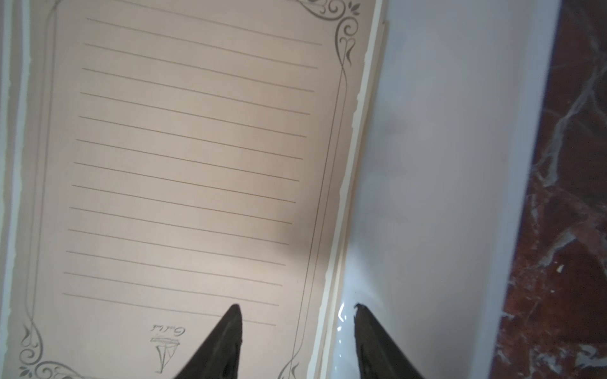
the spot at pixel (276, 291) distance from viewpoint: 12.9 centimeters
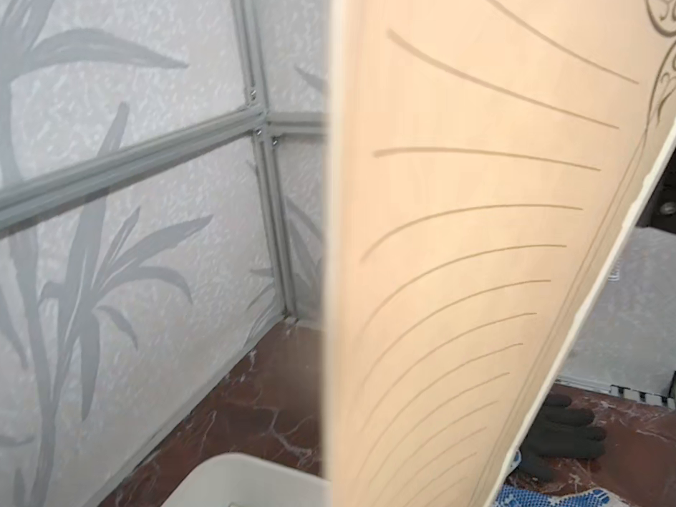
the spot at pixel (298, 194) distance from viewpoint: 96.0 centimeters
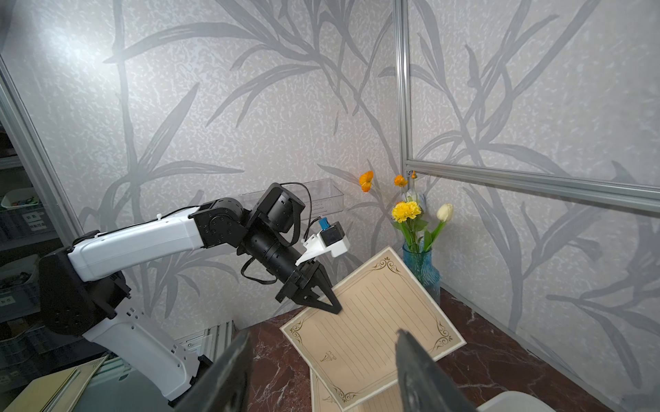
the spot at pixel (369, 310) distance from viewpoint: 39.8 centimeters
